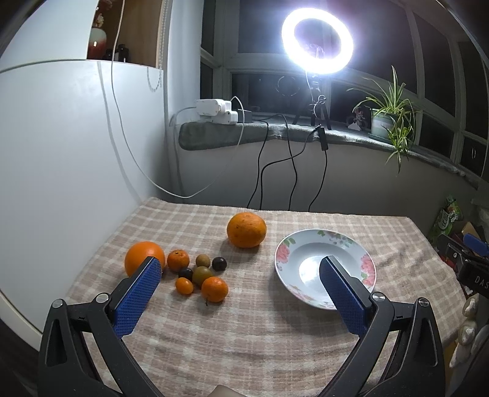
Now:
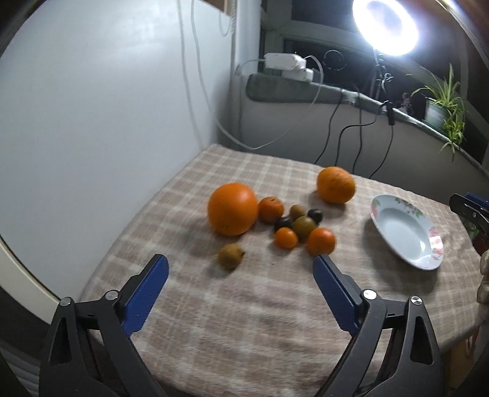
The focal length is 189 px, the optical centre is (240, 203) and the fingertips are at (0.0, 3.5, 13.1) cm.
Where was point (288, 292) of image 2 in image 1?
[179, 330]
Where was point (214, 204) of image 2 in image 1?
[127, 260]
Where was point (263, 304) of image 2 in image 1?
[159, 338]
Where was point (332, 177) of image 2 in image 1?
[237, 225]
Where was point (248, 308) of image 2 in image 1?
[148, 339]
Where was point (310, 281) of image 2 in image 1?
[202, 322]
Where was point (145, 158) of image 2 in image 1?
[85, 221]
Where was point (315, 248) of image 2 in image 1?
[205, 295]
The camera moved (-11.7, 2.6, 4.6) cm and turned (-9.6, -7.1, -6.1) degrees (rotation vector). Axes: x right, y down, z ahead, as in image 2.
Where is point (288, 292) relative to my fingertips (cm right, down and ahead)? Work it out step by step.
Match in image 1: (179, 330)
Lens distortion: too large to triangulate
Depth ≈ 17.9 cm
Right of the camera ≈ 5.0 cm
Down from the camera ≈ 9.4 cm
Offset = (right, down, depth) - fingertips = (5.0, 9.4, 17.9) - (0.0, 3.5, 13.1) = (5.0, 5.9, 4.8) cm
Between the fingers? no
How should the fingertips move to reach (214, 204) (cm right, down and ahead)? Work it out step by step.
Match in image 1: (127, 260)
Lens distortion: too large to triangulate
Depth ≈ 21.9 cm
Right of the camera = (x - centre x) * depth / focal length = (214 - 240) * 21.9 / 189 = -3.0 cm
Down from the camera = (y - centre y) * depth / focal length = (204 - 203) * 21.9 / 189 = 0.1 cm
Offset = (right, down, depth) - fingertips = (-3.0, 0.1, 21.9) - (0.0, 3.5, 13.1) = (-3.0, -3.4, 8.8) cm
Between the fingers? no
